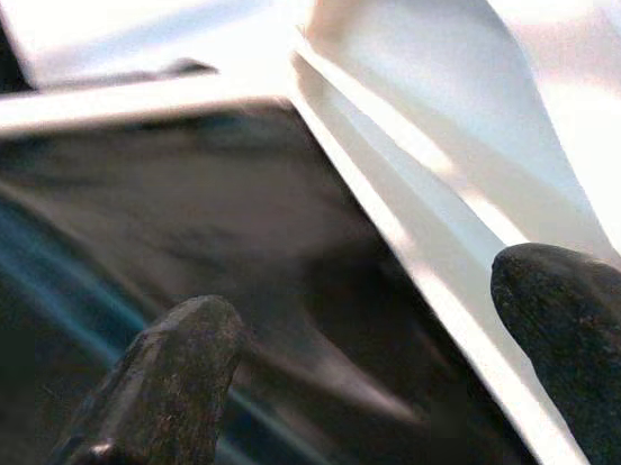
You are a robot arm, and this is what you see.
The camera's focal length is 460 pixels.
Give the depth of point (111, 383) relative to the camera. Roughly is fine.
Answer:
Roughly 7 cm.
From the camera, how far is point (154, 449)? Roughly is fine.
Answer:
6 cm from the camera.
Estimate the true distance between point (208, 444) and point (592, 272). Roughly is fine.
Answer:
Looks like 7 cm.
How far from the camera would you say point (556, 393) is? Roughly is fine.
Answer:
Somewhere near 8 cm.
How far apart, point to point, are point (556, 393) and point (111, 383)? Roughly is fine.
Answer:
About 8 cm apart.
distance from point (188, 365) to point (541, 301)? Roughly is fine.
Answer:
Straight line: 6 cm.
